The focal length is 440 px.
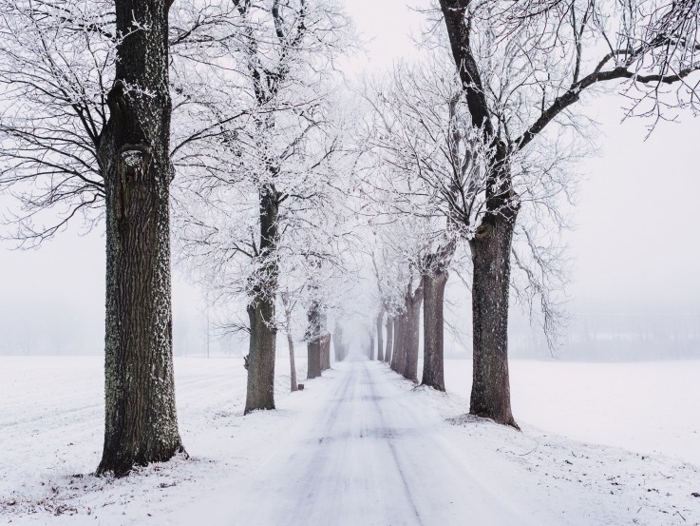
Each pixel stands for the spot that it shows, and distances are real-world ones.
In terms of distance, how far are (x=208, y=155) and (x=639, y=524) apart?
25.8 feet

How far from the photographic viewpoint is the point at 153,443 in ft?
18.7

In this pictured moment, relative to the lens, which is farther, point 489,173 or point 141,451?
point 489,173

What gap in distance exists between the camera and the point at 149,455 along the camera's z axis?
222 inches

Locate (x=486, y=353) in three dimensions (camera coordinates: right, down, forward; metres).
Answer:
(2.96, 1.96, 9.77)

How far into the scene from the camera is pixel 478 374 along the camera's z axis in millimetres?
9870

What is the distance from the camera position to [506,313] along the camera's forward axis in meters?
9.85

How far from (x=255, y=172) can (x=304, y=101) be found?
2.01 m

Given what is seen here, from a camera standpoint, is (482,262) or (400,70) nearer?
(482,262)

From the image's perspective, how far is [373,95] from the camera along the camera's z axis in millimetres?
13302

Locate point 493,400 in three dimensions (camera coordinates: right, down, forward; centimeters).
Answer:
(306, 294, 961)

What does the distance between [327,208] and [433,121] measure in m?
3.58

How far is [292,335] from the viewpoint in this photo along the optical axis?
2088cm

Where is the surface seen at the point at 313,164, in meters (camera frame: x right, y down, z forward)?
(-0.97, -2.65, 11.92)

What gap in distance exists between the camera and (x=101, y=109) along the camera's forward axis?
6100 mm

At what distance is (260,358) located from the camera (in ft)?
39.9

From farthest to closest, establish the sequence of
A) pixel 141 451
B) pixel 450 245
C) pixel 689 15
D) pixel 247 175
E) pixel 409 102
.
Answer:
pixel 450 245, pixel 409 102, pixel 247 175, pixel 141 451, pixel 689 15

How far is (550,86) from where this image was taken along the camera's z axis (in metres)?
9.61

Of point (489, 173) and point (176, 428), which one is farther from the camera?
point (489, 173)

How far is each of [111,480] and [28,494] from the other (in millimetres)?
1072

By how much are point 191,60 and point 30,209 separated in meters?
4.00

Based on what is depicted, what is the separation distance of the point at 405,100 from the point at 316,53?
2.38 m

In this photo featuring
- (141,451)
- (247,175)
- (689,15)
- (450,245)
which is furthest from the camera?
(450,245)
